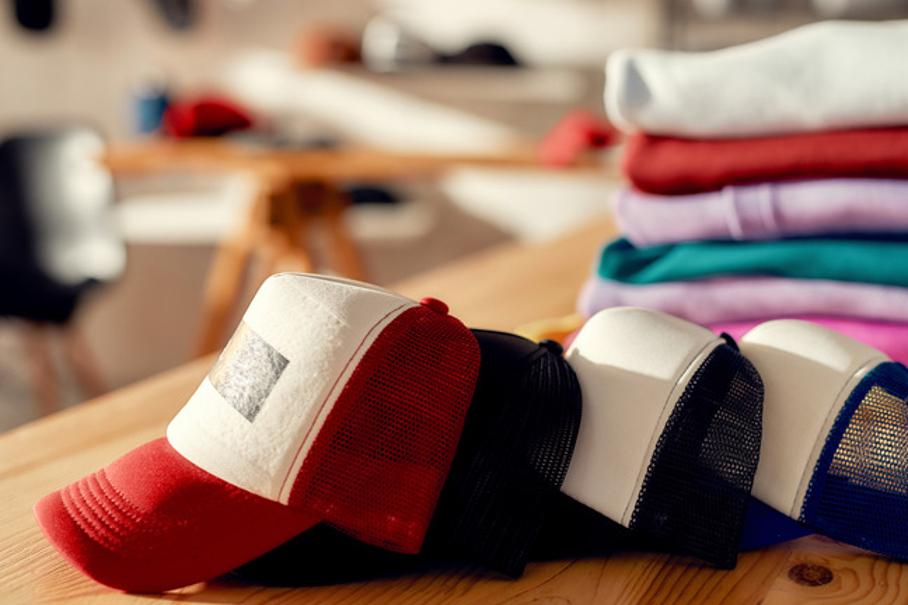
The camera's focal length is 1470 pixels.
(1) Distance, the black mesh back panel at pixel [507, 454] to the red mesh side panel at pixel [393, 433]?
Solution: 2.5 inches
